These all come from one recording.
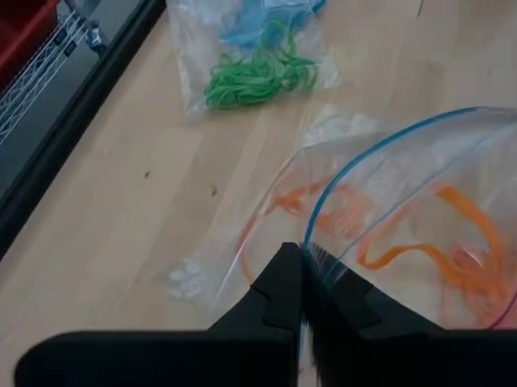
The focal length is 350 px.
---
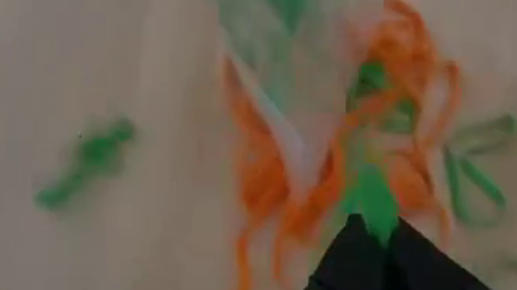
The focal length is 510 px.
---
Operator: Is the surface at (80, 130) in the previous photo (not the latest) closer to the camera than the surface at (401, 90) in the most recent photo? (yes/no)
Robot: No
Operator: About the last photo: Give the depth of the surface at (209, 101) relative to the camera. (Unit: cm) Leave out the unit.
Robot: 28
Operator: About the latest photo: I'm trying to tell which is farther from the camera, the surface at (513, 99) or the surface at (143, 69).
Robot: surface at (143, 69)
